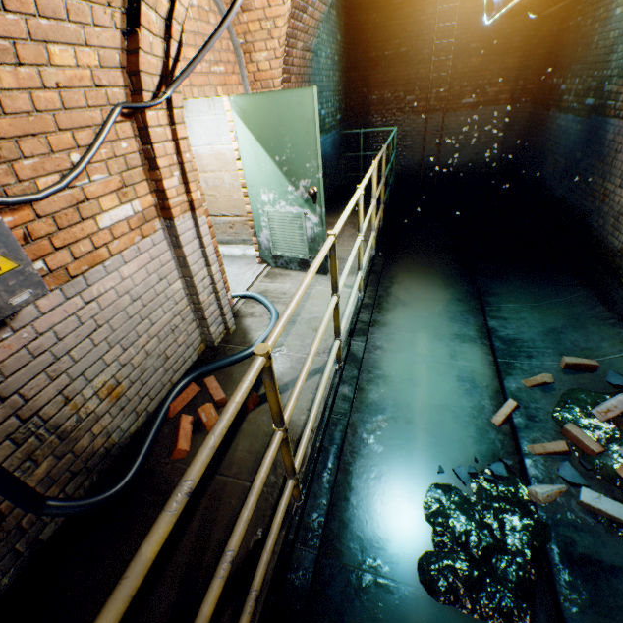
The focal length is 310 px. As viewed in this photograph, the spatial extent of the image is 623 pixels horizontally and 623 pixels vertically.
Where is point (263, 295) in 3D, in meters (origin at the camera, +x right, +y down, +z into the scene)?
(-0.61, -0.21, 4.05)

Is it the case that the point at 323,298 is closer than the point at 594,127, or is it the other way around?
the point at 323,298

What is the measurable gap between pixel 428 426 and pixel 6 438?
3.42m

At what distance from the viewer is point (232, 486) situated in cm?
207

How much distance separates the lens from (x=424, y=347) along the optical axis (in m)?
4.41

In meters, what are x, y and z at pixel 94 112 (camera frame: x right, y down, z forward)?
(-1.28, -1.17, 1.85)

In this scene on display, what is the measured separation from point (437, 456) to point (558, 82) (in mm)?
8019

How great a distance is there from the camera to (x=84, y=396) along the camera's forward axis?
2.04 meters

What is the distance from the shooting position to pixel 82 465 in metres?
2.07

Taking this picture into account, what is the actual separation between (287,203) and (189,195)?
1593mm

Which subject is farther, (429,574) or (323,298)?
(323,298)

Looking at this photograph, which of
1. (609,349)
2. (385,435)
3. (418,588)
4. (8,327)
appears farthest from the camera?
(609,349)

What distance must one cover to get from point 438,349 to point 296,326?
7.11ft

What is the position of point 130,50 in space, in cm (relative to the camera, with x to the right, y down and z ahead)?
(-111, -159, 192)

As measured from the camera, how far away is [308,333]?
332 cm

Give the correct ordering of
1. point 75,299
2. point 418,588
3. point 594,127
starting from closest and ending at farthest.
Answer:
point 75,299 < point 418,588 < point 594,127

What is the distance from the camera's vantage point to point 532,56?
7.34m

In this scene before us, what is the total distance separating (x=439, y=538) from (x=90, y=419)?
9.19 ft

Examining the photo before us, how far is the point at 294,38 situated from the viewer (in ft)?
13.3

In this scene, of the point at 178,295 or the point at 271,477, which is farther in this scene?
the point at 178,295

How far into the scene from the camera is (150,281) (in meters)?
2.48

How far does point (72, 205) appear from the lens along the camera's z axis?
5.98ft

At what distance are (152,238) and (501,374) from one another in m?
3.96
